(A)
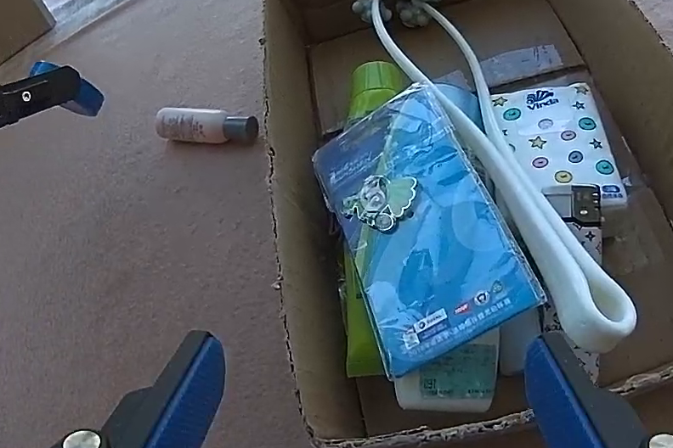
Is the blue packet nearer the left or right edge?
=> right
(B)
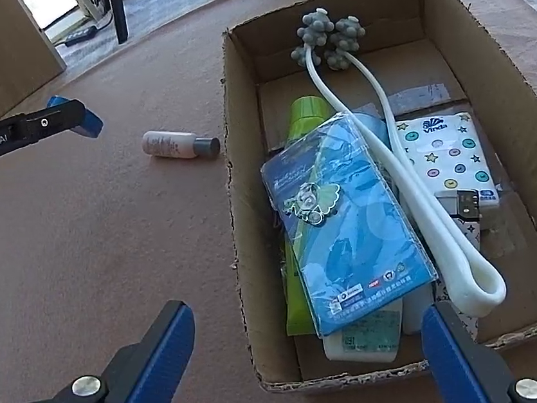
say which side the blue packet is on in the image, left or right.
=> right
